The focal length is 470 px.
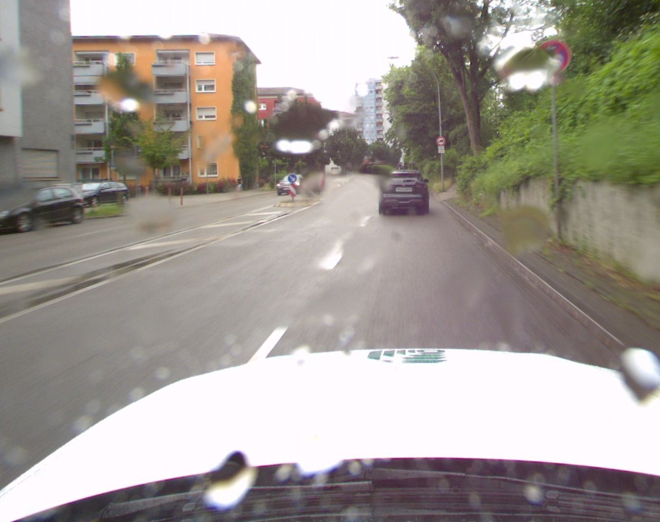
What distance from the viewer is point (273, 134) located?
157 ft

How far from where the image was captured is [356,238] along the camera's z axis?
35.7 ft

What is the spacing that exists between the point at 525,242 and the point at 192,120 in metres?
45.3

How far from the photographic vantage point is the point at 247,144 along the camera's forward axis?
5054 cm

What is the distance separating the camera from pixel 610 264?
5.66 meters

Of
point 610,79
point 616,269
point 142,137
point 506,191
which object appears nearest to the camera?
point 616,269

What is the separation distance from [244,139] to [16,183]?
90.1 ft

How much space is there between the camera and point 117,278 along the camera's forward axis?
7.84m

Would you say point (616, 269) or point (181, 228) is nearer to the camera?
point (616, 269)

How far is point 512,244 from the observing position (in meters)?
8.20

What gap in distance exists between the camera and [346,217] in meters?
15.7

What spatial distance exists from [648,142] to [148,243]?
33.0 ft

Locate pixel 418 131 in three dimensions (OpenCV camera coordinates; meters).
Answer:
(7.47, -10.73, 38.08)

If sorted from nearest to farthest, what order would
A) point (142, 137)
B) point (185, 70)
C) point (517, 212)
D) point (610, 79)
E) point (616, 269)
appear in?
1. point (616, 269)
2. point (610, 79)
3. point (517, 212)
4. point (142, 137)
5. point (185, 70)

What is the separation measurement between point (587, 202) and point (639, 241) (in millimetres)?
1619

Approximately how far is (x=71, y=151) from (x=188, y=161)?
23.0 m

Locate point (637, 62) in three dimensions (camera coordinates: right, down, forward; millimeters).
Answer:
(4952, -3102, 6592)

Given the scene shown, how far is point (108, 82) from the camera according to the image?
144 ft

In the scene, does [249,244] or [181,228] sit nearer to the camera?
[249,244]

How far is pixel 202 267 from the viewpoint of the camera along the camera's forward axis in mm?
8275

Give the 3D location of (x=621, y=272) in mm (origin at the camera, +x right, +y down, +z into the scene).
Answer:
(3551, 152, 5447)

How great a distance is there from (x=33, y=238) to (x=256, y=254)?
27.6 feet
